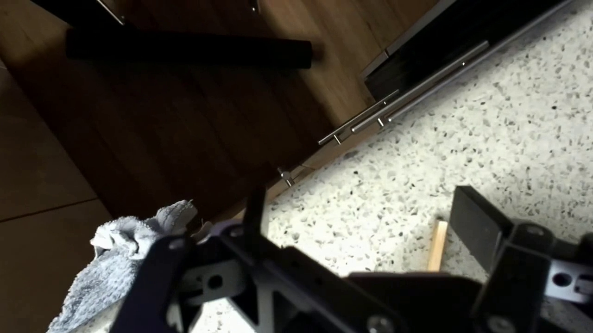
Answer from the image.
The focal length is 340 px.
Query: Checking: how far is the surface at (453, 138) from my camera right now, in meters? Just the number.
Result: 0.212
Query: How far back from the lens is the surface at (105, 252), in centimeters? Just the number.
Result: 29.9
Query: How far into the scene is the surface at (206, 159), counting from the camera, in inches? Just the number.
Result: 41.5
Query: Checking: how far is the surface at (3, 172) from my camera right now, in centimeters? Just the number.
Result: 67.0
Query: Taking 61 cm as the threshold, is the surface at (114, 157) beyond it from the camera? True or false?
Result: true
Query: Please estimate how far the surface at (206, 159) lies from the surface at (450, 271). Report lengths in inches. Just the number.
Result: 36.5
